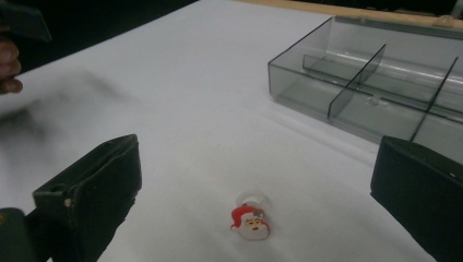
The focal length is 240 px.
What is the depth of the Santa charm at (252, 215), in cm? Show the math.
Real size ≈ 1.9 cm
Endpoints: (232, 215), (264, 215)
Size in pixels = 264 - 232 = 32 px
Distance from the camera = focal length × real size / size in pixels = 240 × 1.9 / 32 = 14.2 cm
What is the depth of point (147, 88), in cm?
29.3
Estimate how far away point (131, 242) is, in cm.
15.7
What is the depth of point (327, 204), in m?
0.158
